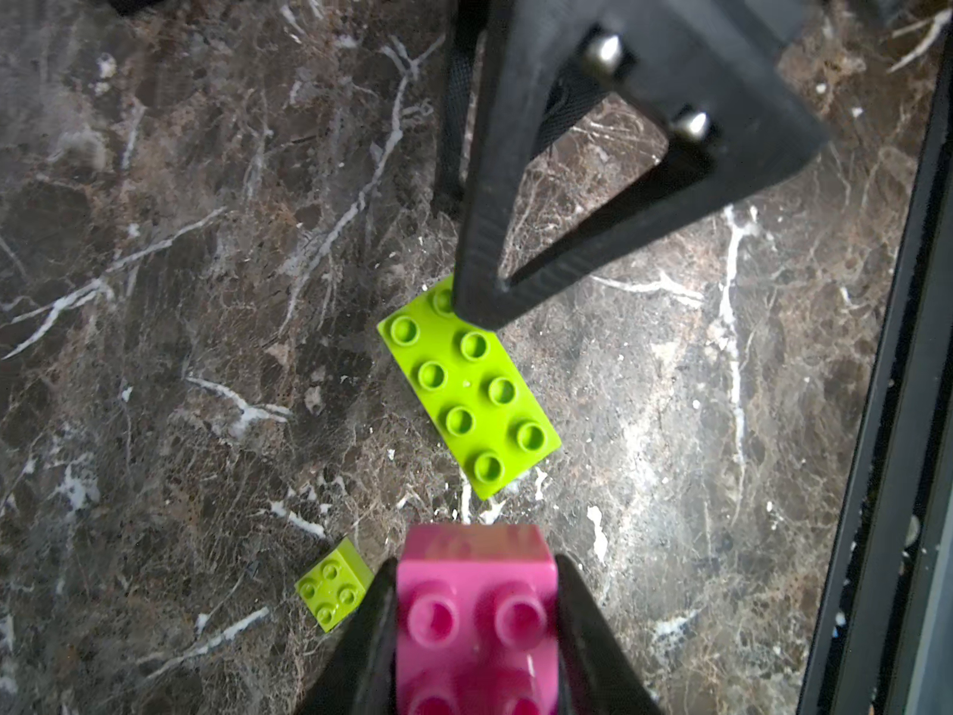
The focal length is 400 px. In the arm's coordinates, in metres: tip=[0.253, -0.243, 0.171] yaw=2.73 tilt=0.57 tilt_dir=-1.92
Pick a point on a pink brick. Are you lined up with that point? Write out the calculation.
Pink brick: pixel (475, 659)
Where the gripper would land: (468, 574)
Gap right in the image ≈ 0.003 m
Gap up in the image ≈ -0.006 m
Image right, in the arm's axes = (cos(yaw), sin(yaw)) = (cos(2.73), sin(2.73)) = (-0.916, 0.400)
Image up, in the arm's axes = (-sin(yaw), cos(yaw)) = (-0.400, -0.916)
Move = gap right * image right + gap up * image up = 0.003 * (-0.916, 0.400) + (-0.006) * (-0.400, -0.916) = (0.000, 0.007) m
New position = tip + move = (0.253, -0.243) + (0.000, 0.007) = (0.253, -0.236) m
Distance to move = sqrt(0.000^2 + 0.007^2) = 0.007 m
Lined up (within 0.02 m)? 0.007 < 0.02, so yes
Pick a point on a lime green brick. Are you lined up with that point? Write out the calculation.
Lime green brick: pixel (467, 383)
Where the gripper would land: (468, 574)
Gap right in the image ≈ -0.001 m
Gap up in the image ≈ 0.042 m
Image right, in the arm's axes = (cos(yaw), sin(yaw)) = (cos(2.73), sin(2.73)) = (-0.916, 0.400)
Image up, in the arm's axes = (-sin(yaw), cos(yaw)) = (-0.400, -0.916)
Move = gap right * image right + gap up * image up = -0.001 * (-0.916, 0.400) + 0.042 * (-0.400, -0.916) = (-0.016, -0.039) m
New position = tip + move = (0.253, -0.243) + (-0.016, -0.039) = (0.237, -0.282) m
Distance to move = sqrt((-0.016)^2 + (-0.039)^2) = 0.042 m
Lined up (within 0.02 m)? 0.042 >= 0.02, so no
